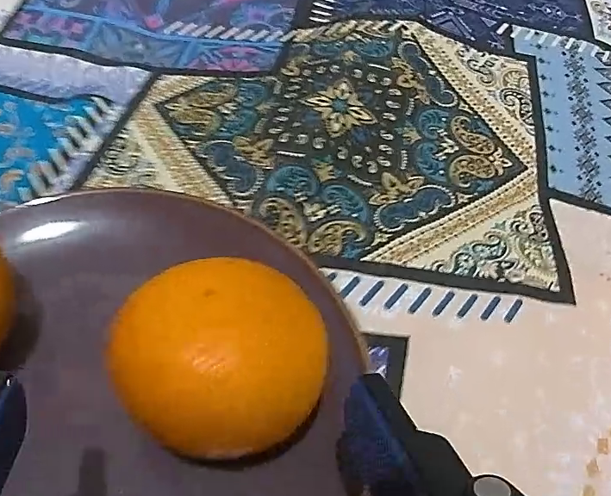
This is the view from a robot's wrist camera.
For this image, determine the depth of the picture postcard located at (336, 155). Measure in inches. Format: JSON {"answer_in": null}
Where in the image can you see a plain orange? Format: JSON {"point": [216, 357]}
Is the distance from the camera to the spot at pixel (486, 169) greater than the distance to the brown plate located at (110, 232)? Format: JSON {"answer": true}
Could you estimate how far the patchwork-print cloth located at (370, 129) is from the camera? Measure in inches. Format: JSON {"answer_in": 10.5}
